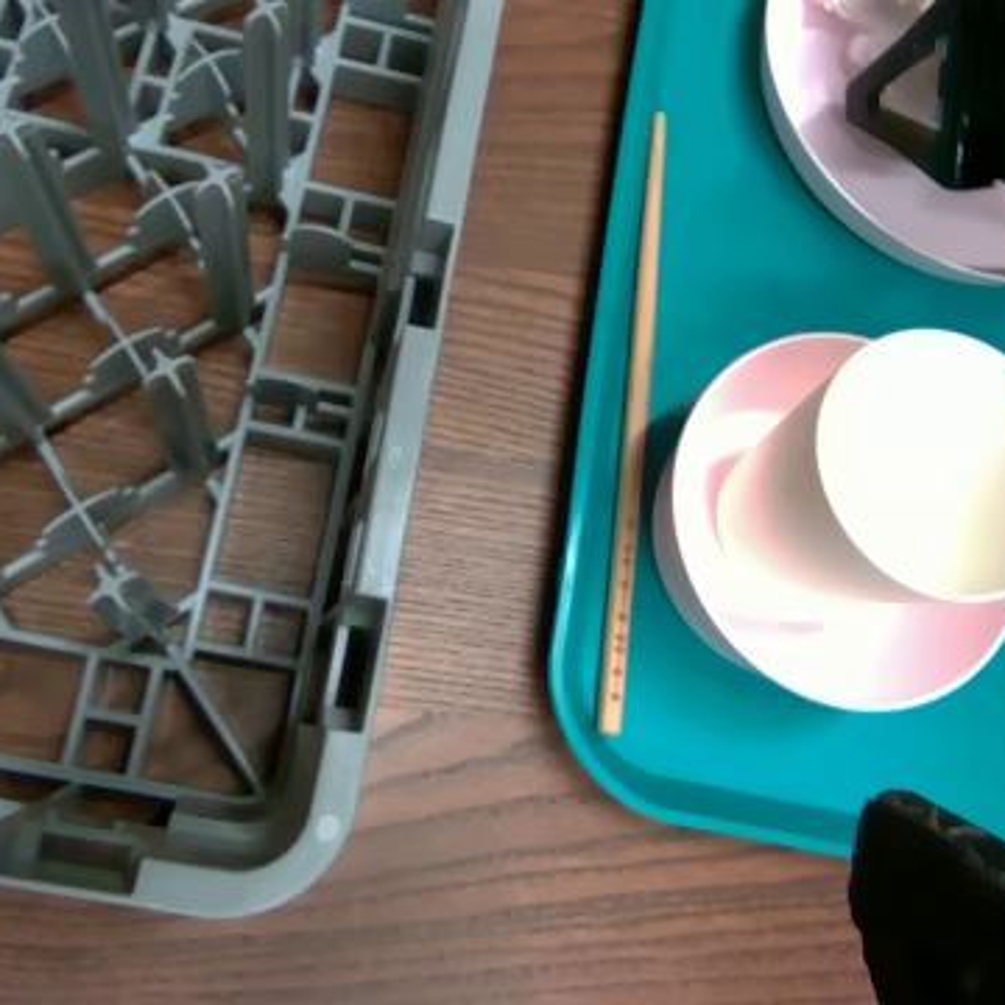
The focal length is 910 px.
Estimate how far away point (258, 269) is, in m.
0.316
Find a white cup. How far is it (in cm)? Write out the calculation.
Pixel: (903, 498)
Opposite edges: (898, 333), (898, 601)
Span in the image = 601 - 333 = 268 px
Actual span ≈ 7.2 cm
Depth = focal length · actual span / span in the image = 910 · 7.2 / 268 = 24.4 cm
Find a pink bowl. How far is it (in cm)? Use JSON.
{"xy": [872, 657], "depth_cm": 28.5}
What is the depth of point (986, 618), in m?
0.279
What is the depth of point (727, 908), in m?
0.295
